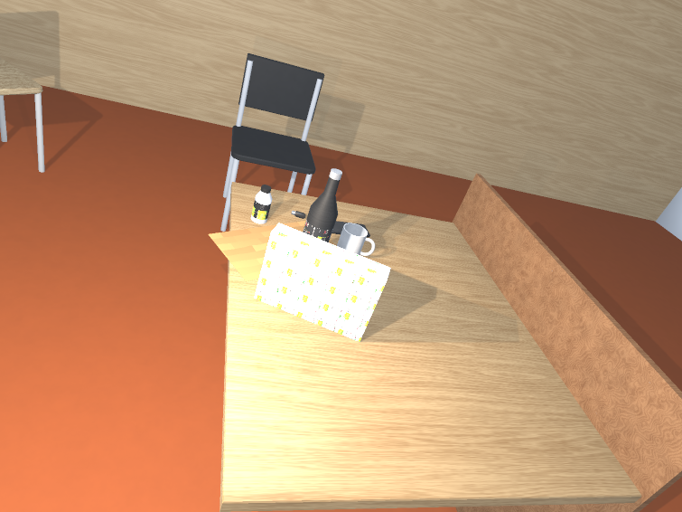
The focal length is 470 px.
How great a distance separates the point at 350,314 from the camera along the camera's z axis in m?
1.098

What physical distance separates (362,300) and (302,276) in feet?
0.494

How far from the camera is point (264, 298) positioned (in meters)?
1.139

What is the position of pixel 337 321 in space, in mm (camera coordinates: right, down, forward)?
(-9, 157, 1118)

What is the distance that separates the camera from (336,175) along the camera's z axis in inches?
45.69

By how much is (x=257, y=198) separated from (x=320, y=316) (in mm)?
463

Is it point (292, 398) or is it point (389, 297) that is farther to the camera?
point (389, 297)

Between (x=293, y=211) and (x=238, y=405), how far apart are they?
777 mm

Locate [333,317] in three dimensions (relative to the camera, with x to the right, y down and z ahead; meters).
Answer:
(-0.018, 0.148, 1.116)

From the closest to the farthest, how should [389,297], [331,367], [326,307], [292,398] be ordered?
1. [292,398]
2. [331,367]
3. [326,307]
4. [389,297]

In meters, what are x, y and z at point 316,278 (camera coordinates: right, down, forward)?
(-0.057, 0.051, 1.073)

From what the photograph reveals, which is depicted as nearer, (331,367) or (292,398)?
(292,398)

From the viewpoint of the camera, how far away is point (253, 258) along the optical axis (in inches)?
50.48

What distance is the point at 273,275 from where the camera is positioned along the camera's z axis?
3.608 feet

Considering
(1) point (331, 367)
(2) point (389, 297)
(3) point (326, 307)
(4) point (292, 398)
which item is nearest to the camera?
(4) point (292, 398)

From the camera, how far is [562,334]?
1.272m

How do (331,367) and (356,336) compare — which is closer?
(331,367)

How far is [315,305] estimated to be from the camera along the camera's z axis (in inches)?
43.75

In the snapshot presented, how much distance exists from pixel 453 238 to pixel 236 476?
123.4cm

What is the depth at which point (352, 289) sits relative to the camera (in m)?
1.064

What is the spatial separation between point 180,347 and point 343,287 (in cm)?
101.6

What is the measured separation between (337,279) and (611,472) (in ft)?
2.414

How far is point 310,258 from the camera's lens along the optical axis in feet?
3.450
